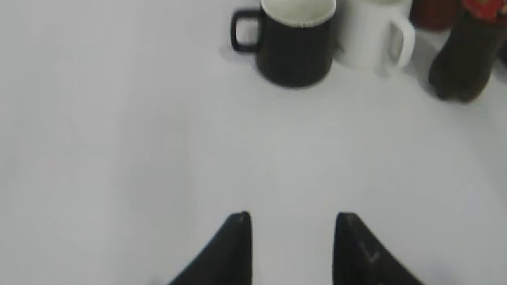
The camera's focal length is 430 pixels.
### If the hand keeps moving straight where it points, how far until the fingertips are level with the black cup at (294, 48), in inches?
Roughly 13.6 in.

